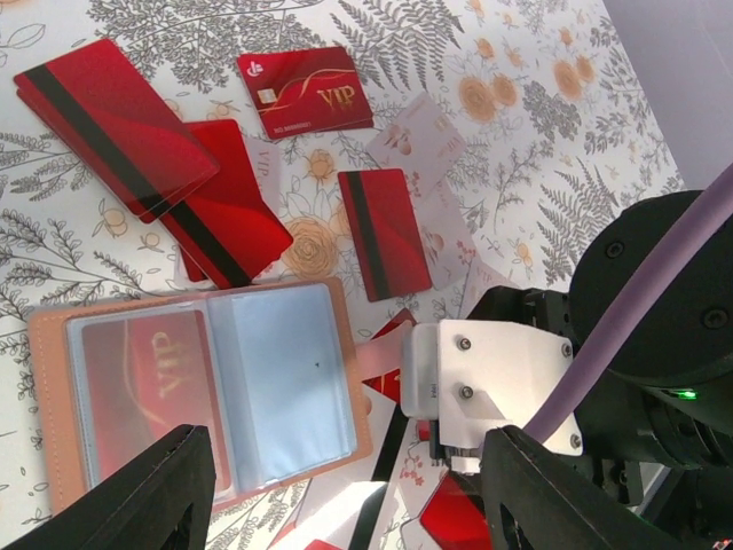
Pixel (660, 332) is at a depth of 13.3 centimeters.
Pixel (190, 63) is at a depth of 27.4 centimeters.
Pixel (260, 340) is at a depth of 25.2 centimeters.
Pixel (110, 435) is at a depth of 20.7 centimeters.
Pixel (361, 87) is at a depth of 34.0 centimeters.
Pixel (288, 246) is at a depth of 28.1 centimeters.
